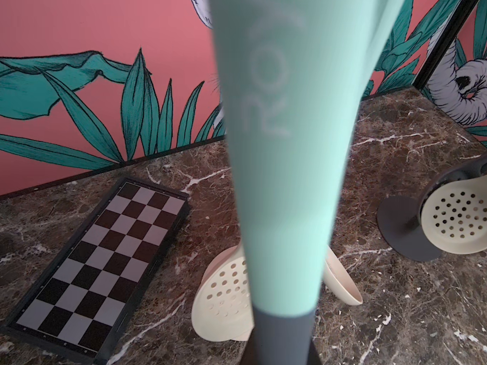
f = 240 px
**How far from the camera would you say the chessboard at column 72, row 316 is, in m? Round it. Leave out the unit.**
0.31

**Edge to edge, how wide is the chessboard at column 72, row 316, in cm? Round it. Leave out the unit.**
13

